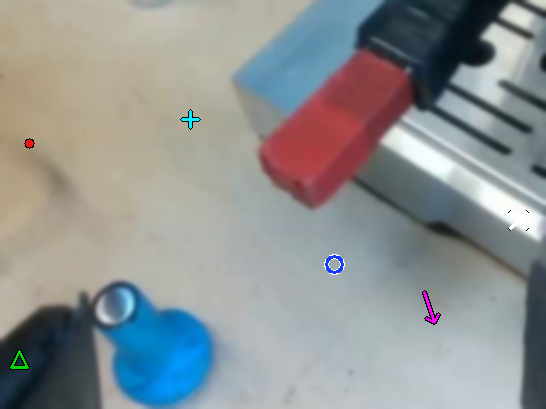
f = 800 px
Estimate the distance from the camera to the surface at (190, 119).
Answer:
about 50.3 cm
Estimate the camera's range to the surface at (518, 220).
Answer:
about 35.4 cm
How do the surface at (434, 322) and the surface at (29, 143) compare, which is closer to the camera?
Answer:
the surface at (434, 322)
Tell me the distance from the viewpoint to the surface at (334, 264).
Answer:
about 42.5 cm
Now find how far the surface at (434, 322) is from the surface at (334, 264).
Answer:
about 6.1 cm
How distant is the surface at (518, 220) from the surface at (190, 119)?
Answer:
about 22.7 cm
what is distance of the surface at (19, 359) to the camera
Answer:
about 8.8 cm
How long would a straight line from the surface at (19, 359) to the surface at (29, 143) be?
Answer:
about 45.8 cm
